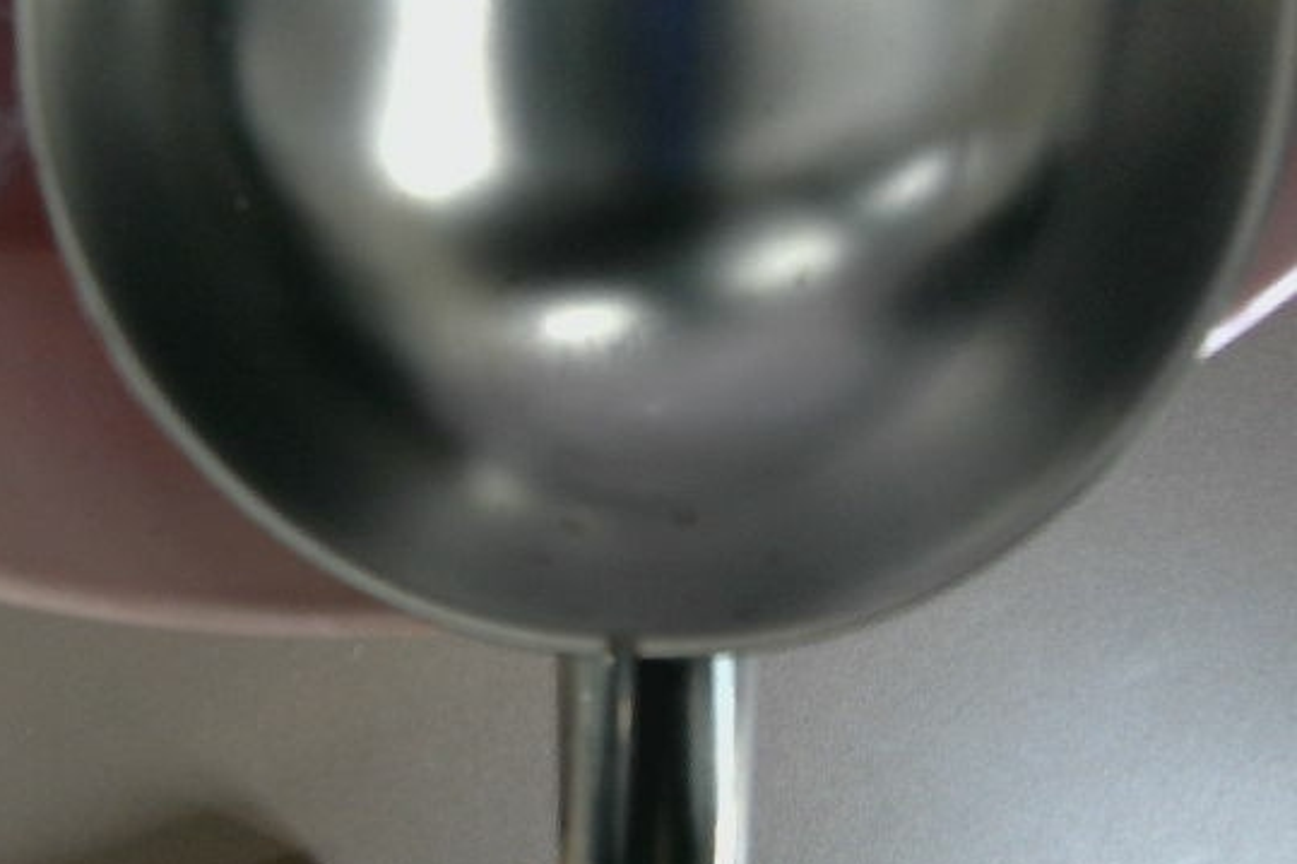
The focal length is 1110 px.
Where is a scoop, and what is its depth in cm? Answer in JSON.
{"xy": [648, 261], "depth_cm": 10.9}
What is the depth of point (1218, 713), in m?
0.240
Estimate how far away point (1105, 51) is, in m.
0.103
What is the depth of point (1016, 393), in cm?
10.1
